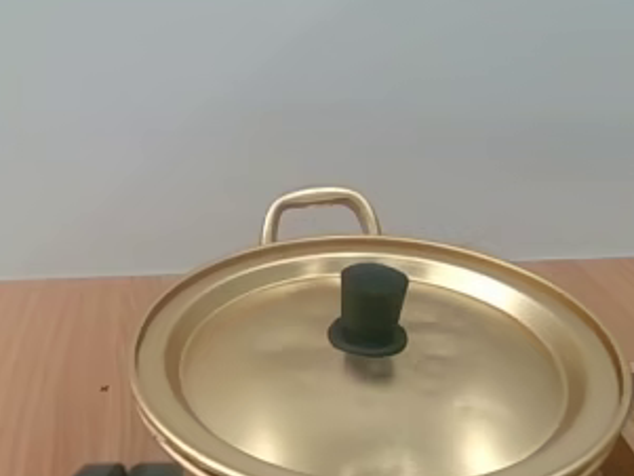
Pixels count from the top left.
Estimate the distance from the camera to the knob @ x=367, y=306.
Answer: Around 273 millimetres.
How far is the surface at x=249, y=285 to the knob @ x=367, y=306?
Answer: I'd say 76 millimetres.
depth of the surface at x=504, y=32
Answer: About 455 millimetres from the camera.
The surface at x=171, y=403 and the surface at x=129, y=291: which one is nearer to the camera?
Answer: the surface at x=171, y=403
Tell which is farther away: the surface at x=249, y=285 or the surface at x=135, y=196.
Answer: My answer is the surface at x=135, y=196.
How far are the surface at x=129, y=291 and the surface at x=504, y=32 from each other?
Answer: It's about 249 millimetres.
